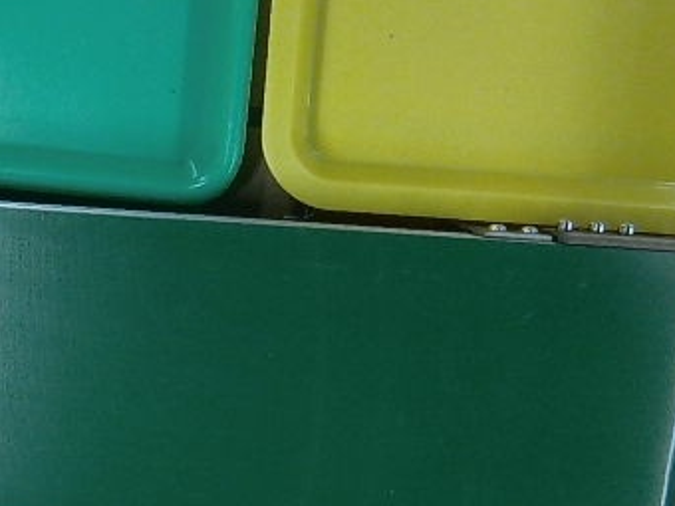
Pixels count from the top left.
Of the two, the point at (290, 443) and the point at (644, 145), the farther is the point at (644, 145).
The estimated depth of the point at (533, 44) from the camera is 493 millimetres.
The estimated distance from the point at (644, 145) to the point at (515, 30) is 90 millimetres.
